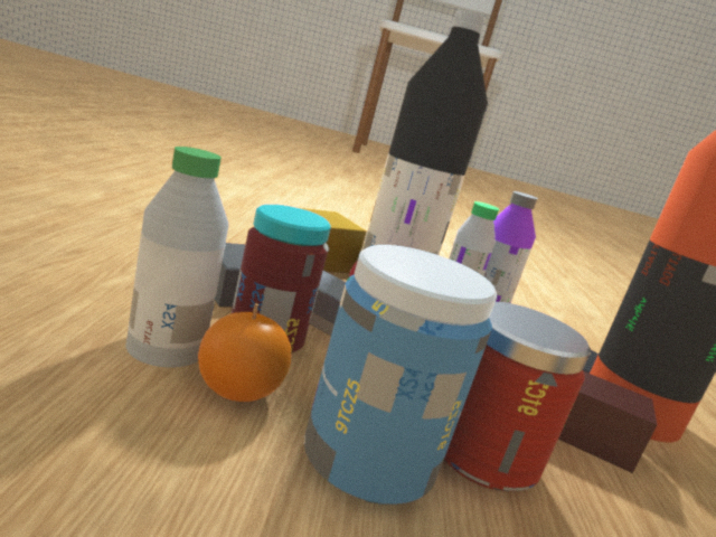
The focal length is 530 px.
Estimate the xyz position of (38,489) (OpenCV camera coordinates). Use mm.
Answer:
(-150, 104, 251)

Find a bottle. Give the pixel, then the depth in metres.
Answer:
(432,143), 0.543 metres

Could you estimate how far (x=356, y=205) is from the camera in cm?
106.7

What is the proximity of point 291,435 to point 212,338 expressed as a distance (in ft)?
0.260

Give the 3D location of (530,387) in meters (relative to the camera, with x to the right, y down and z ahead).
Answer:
(0.100, 0.069, 0.308)

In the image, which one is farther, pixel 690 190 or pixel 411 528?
pixel 690 190

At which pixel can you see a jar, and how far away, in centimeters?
(518,398), 31.1 centimeters

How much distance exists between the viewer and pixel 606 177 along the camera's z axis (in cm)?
266.6

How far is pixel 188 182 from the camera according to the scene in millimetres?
343

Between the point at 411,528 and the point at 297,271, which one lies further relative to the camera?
the point at 297,271

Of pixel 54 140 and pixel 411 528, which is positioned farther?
pixel 54 140

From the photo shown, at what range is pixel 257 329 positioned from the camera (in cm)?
34.0

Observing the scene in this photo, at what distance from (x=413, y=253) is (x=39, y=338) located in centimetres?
26.1

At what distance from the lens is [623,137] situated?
2605mm

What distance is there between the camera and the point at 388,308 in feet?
0.876

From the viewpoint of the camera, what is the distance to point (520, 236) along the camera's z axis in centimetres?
63.1

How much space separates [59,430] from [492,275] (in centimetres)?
49.1

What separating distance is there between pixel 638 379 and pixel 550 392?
0.189m

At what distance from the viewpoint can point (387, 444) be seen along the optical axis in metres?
0.280
